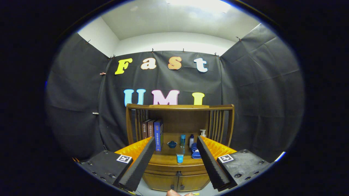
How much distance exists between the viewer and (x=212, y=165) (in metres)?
0.061

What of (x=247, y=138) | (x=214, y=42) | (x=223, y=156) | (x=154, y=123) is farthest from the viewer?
(x=214, y=42)

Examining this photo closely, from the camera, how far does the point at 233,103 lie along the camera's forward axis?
974 millimetres

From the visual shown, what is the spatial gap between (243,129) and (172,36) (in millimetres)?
2109

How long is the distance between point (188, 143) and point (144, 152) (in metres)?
0.720

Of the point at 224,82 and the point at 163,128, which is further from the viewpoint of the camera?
the point at 224,82

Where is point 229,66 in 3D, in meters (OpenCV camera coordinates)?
(0.783, -0.599, 1.041)

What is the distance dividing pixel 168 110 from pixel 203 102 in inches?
30.53

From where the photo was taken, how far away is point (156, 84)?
1.104 meters

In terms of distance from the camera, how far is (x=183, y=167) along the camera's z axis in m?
0.363

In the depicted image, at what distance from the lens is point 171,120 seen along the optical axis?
28.86 inches

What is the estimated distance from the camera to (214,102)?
3.559ft

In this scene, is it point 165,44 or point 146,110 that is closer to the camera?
point 146,110

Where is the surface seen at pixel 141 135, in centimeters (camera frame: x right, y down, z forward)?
(-24.1, 26.4, 54.0)

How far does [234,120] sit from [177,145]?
0.749 m

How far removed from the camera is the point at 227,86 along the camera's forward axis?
1076 millimetres

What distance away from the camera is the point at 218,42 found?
1.329m
